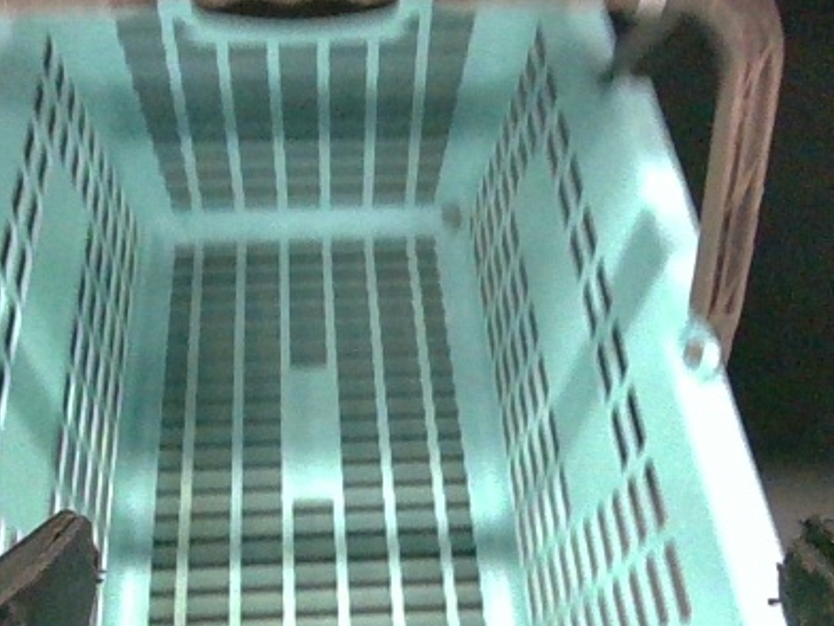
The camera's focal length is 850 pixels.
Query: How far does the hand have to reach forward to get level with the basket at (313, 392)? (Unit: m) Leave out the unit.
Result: 0.333
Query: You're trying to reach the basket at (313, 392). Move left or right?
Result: left
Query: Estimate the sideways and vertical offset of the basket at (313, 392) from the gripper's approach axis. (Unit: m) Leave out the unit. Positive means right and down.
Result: (-0.032, 0.189)
